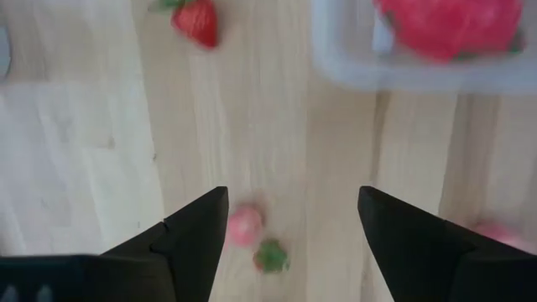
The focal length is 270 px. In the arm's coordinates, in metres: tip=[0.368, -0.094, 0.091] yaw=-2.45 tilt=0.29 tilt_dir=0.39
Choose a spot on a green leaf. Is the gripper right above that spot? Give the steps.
Green leaf: pixel (272, 256)
Where the gripper would land: (320, 145)
Gap right in the picture ≈ -0.036 m
Gap up in the picture ≈ -0.096 m
Picture right, in the arm's axes = (cos(yaw), sin(yaw)) = (cos(-2.45), sin(-2.45)) = (-0.770, -0.638)
Picture up, in the arm's axes = (-sin(yaw), cos(yaw)) = (0.638, -0.770)
Move = gap right * picture right + gap up * picture up = -0.036 * (-0.770, -0.638) + (-0.096) * (0.638, -0.770) = (-0.034, 0.097) m
New position = tip + move = (0.368, -0.094) + (-0.034, 0.097) = (0.334, 0.003) m
Distance to move = sqrt((-0.034)^2 + 0.097^2) = 0.103 m
Lined up (within 0.02 m)? 0.103 >= 0.02, so no
